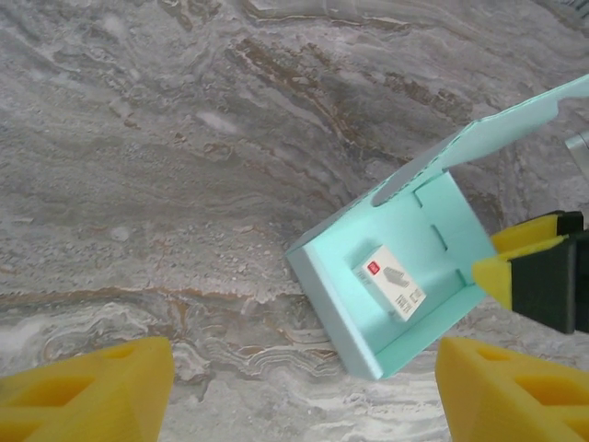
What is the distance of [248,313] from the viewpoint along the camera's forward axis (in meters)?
0.248

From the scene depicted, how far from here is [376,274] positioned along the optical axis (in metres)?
0.275

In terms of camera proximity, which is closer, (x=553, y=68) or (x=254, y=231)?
(x=254, y=231)

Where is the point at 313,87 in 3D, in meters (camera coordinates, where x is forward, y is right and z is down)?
(0.339, 0.013, -0.126)

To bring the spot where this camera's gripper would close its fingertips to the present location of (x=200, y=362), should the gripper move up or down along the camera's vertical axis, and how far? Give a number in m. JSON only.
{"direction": "down", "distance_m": 0.054}

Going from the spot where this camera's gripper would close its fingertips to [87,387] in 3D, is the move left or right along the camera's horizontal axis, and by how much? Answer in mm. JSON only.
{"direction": "left", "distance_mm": 40}

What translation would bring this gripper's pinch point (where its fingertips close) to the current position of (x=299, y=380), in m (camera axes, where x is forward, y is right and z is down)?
(0.153, -0.001, 0.074)

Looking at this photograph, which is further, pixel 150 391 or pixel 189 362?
pixel 189 362

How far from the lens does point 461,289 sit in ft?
1.056

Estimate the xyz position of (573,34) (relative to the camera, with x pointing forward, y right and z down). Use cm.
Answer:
(59.2, 45.5, -30.9)

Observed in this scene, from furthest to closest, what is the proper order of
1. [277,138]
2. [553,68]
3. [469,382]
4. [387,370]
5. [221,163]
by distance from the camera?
1. [553,68]
2. [277,138]
3. [221,163]
4. [387,370]
5. [469,382]

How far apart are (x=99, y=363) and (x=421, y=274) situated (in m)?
0.279

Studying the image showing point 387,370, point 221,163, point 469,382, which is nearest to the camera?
point 469,382

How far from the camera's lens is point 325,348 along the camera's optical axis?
0.261 metres

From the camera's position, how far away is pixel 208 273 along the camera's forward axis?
0.811ft

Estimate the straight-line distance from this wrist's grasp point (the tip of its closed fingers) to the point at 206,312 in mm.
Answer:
160

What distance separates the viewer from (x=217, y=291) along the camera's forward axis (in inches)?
9.67

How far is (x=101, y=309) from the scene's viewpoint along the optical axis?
0.216 meters

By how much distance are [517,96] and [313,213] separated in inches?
14.18

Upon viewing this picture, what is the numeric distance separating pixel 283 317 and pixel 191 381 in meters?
0.073

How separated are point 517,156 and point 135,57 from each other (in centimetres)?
41.6

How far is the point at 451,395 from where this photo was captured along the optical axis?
0.085 m

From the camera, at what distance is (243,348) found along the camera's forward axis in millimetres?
240

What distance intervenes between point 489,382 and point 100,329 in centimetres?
21.4

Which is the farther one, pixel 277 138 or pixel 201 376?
pixel 277 138

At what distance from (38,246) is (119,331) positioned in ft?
0.231

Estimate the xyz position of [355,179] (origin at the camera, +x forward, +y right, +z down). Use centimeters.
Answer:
(32.2, 5.0, -3.8)
